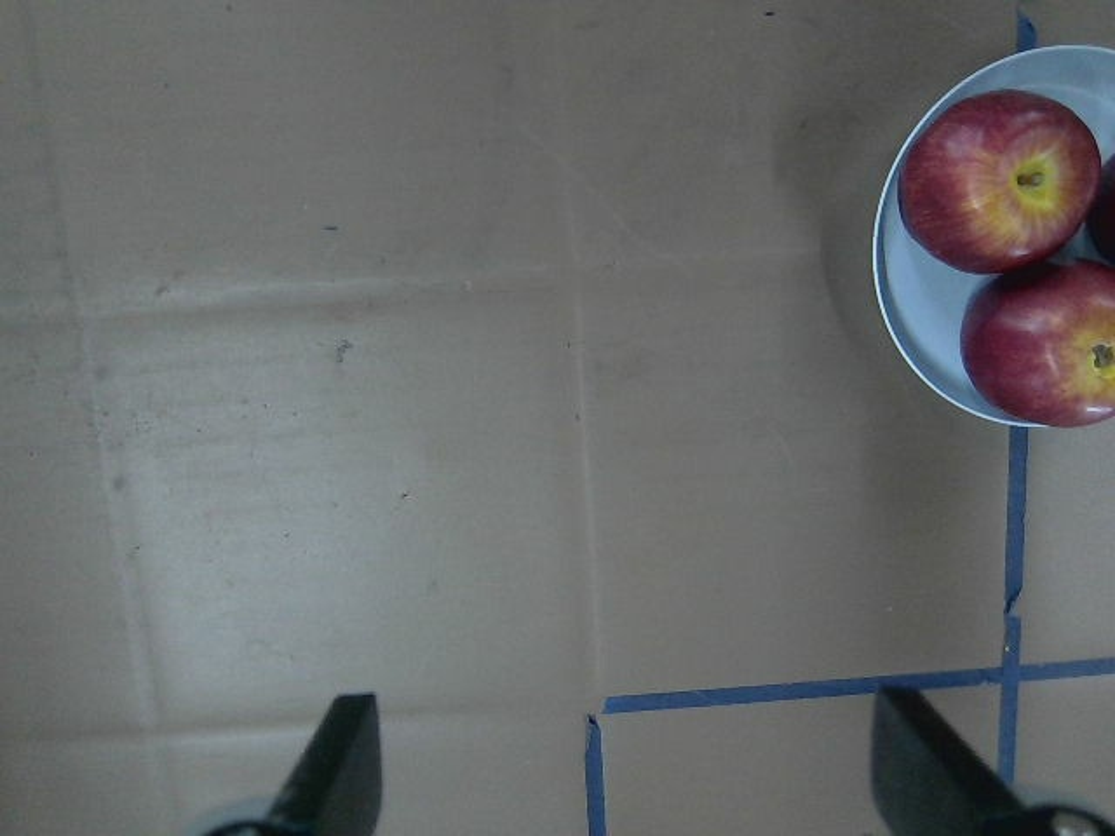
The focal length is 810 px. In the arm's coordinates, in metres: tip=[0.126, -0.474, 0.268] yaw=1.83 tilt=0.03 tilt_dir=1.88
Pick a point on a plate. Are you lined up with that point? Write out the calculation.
Plate: pixel (924, 295)
Spot straight below the gripper: (575, 477)
Error right in the picture ≈ 0.177 m
Error up in the picture ≈ 0.091 m
Picture right, in the arm's axes = (cos(yaw), sin(yaw)) = (cos(1.83), sin(1.83)) = (-0.256, 0.967)
Picture up, in the arm's axes = (-sin(yaw), cos(yaw)) = (-0.967, -0.256)
Move = error right × picture right + error up × picture up = 0.177 × (-0.256, 0.967) + 0.091 × (-0.967, -0.256) = (-0.133, 0.148) m
Target = tip + move = (0.126, -0.474) + (-0.133, 0.148) = (-0.007, -0.326) m
Length of the move = √((-0.133)² + 0.148²) = 0.199 m
Lined up (within 0.02 m)? 0.199 ≥ 0.02, so no
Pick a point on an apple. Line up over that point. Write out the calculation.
Apple: pixel (1000, 178)
Spot straight below the gripper: (575, 477)
Error right in the picture ≈ 0.179 m
Error up in the picture ≈ 0.137 m
Picture right, in the arm's axes = (cos(yaw), sin(yaw)) = (cos(1.83), sin(1.83)) = (-0.256, 0.967)
Picture up, in the arm's axes = (-sin(yaw), cos(yaw)) = (-0.967, -0.256)
Move = error right × picture right + error up × picture up = 0.179 × (-0.256, 0.967) + 0.137 × (-0.967, -0.256) = (-0.178, 0.138) m
Target = tip + move = (0.126, -0.474) + (-0.178, 0.138) = (-0.052, -0.336) m
Length of the move = √((-0.178)² + 0.138²) = 0.225 m
Lined up to begin with (within 0.02 m)? 0.225 ≥ 0.02, so no
